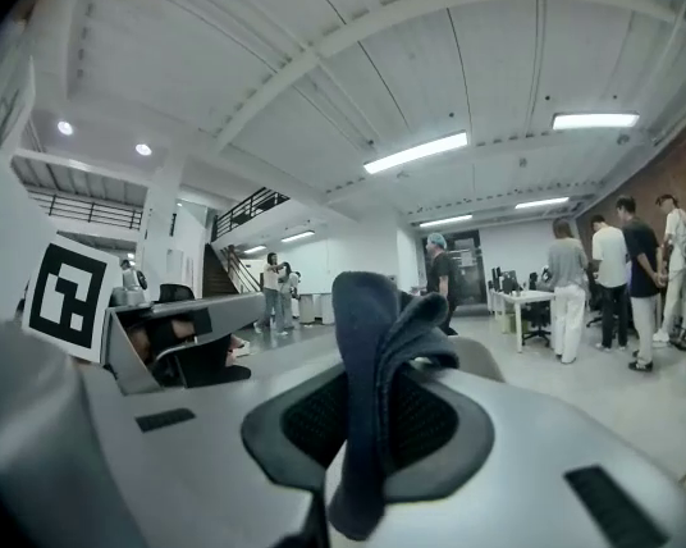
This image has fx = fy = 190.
which nearer the spot at <364, 186> or the spot at <355, 118>: spot at <355, 118>
depth reading for the spot at <318, 124> (m): 1.83
measured distance the spot at <355, 118> to the spot at <318, 124> (m): 0.43
Distance (the spot at <466, 110>, the spot at <503, 112>) (m): 0.46
the spot at <503, 112> vs the spot at <520, 156> closest: spot at <503, 112>
